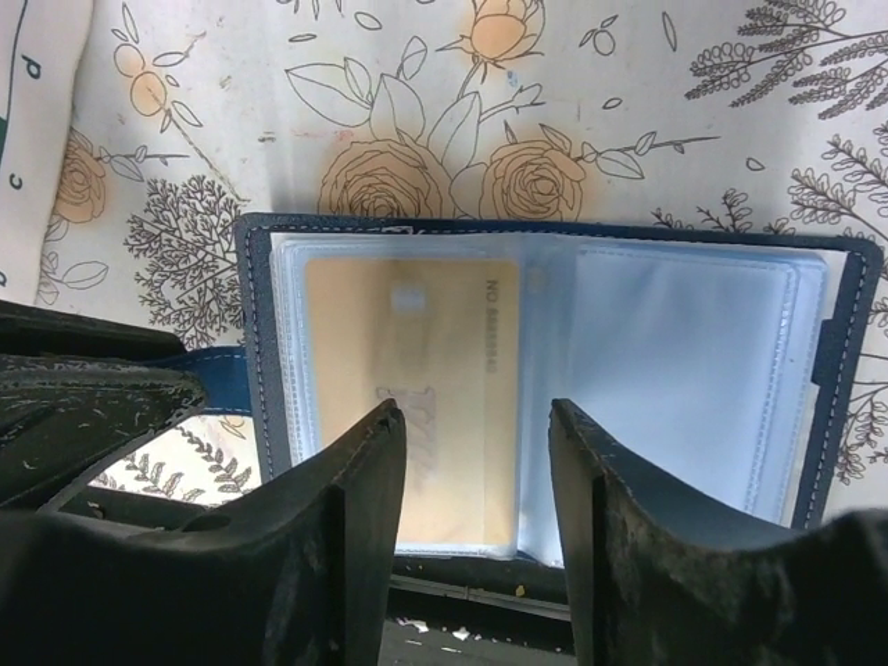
Relative to the gripper, is the tan-gold credit card on the left side?
Answer: yep
Which way across the photo must the tan-gold credit card be dragged so that it reaches the card holder at <688, 329>? Answer right or left.
Answer: right
Say the robot moves its gripper 10 mm forward in the direction it's pointing. Would the fingertips end up past where they'd be level with the tan-gold credit card?
Answer: nope
